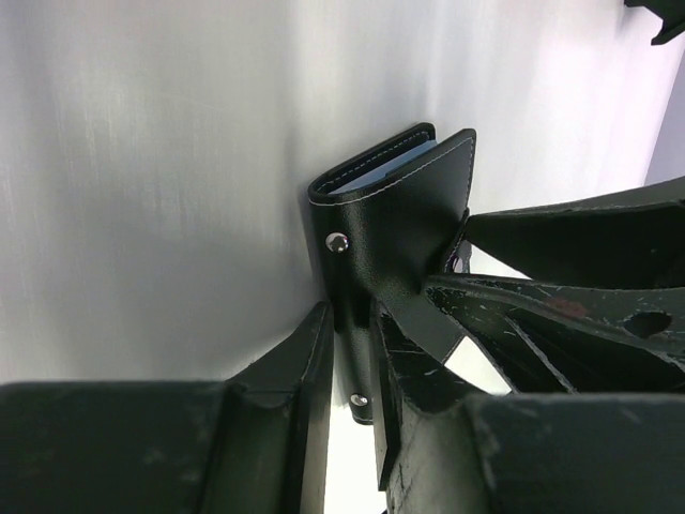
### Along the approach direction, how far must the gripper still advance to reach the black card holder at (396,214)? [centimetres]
2.0 cm

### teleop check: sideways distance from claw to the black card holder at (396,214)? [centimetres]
right by 1.5 cm

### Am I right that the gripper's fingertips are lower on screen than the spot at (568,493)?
no

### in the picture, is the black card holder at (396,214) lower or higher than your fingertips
higher

